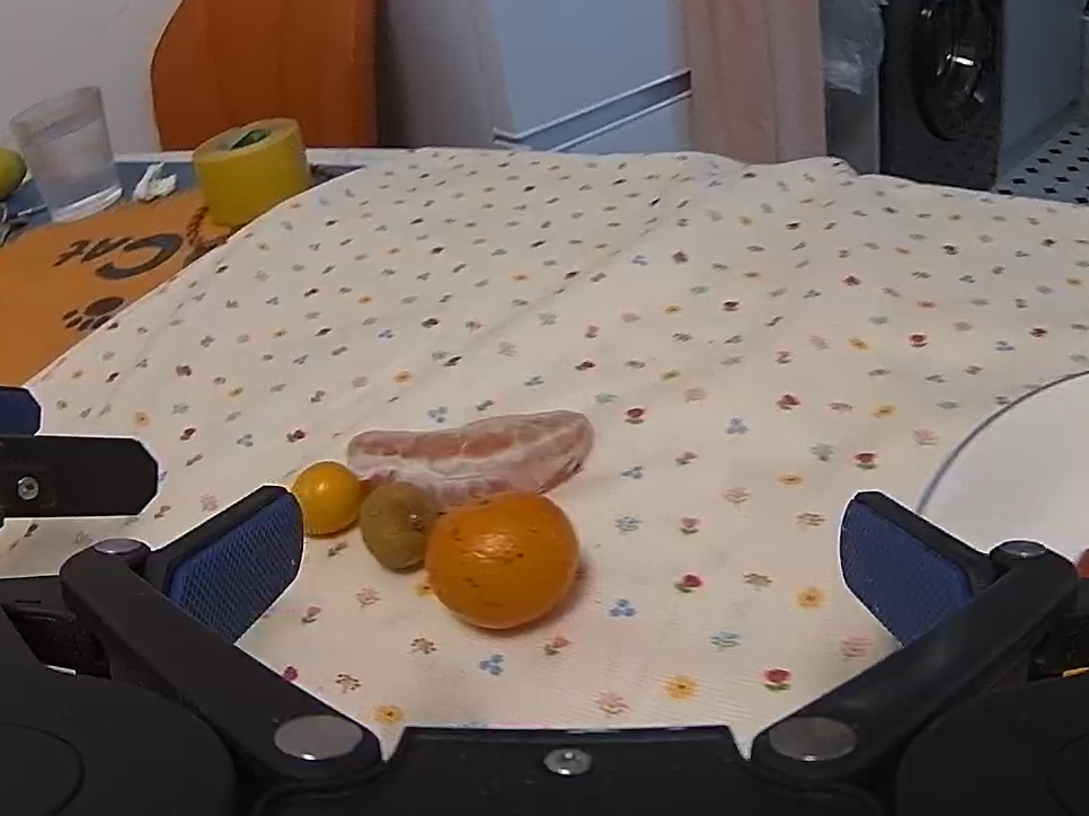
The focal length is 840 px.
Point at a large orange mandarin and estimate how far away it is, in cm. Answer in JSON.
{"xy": [502, 560], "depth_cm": 22.3}
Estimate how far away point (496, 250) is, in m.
0.450
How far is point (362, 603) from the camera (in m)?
0.248
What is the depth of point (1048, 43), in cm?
203.5
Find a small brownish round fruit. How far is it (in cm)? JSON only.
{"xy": [396, 514], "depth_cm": 25.5}
